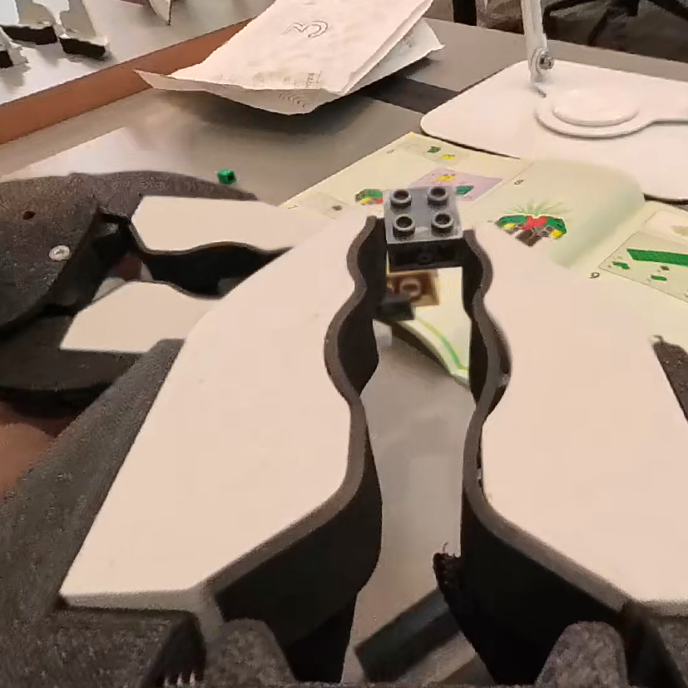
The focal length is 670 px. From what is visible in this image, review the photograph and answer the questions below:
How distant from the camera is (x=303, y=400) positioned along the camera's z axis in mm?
86

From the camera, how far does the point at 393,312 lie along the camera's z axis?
0.200 meters

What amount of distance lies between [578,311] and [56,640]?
74 mm

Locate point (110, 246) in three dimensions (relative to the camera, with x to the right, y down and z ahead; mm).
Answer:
(-75, -34, 230)

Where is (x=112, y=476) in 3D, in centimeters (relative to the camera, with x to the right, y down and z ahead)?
(-2.5, 1.4, 8.0)

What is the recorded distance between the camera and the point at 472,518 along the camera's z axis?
7.3cm

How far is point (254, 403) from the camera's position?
0.284 feet

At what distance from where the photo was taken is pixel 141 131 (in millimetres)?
567

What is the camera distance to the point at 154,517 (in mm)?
75

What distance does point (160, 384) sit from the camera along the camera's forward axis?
91 mm

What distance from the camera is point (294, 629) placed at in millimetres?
77

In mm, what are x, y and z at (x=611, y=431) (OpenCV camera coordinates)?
(32, 10, 78)

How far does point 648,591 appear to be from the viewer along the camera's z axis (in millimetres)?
63
